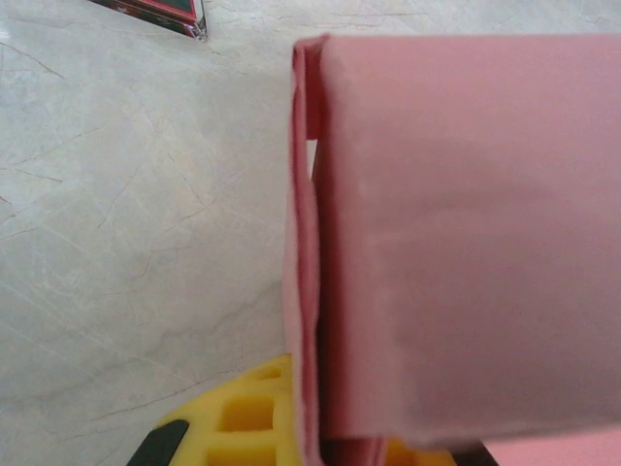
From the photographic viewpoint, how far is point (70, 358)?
116mm

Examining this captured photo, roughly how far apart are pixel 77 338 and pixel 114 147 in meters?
0.07

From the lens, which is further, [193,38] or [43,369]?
[193,38]

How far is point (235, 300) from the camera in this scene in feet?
0.42

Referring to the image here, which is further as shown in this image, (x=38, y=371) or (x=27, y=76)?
(x=27, y=76)

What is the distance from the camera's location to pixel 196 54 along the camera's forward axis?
16.0 centimetres

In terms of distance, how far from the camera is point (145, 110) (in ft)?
0.49

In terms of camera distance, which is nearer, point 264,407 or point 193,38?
point 264,407

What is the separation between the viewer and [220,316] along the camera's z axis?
0.13 metres

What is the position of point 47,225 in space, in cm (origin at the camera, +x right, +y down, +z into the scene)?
(-8.8, -0.3, 12.8)

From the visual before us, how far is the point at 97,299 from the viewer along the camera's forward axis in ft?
0.40

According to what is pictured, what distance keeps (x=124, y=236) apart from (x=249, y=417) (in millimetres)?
85

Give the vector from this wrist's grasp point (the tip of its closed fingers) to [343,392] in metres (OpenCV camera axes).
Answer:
(0.006, -0.005, -0.021)

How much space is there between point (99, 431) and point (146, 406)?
0.01m

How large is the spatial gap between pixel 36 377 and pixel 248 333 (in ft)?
0.21

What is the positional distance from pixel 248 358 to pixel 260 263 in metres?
0.03

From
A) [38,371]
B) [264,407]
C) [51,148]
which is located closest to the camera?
[264,407]

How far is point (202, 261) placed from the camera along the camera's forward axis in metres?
0.13

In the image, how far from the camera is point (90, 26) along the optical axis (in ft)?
0.52

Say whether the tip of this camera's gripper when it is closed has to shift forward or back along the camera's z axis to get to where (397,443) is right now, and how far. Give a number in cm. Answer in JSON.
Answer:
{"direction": "back", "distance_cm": 3.5}

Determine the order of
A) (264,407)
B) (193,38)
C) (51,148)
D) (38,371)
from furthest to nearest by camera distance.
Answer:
(193,38) > (51,148) > (38,371) > (264,407)

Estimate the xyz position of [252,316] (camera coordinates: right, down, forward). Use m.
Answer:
(-0.017, 0.027, 0.127)

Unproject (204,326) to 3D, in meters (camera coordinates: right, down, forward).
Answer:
(-0.033, 0.030, 0.124)

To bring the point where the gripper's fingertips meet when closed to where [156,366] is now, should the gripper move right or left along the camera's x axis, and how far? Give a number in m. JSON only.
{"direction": "left", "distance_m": 0.047}

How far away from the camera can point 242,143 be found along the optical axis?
14.9 cm

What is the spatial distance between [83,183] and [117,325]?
53mm

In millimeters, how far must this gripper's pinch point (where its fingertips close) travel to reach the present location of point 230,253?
56
